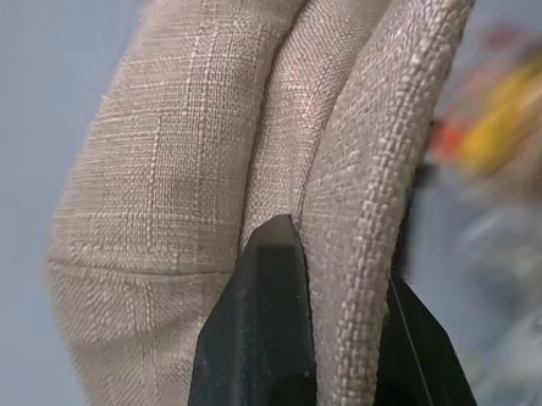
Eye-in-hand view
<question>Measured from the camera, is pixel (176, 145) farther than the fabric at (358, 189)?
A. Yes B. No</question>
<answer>A.</answer>
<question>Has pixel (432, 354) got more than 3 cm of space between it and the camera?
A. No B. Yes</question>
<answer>B.</answer>
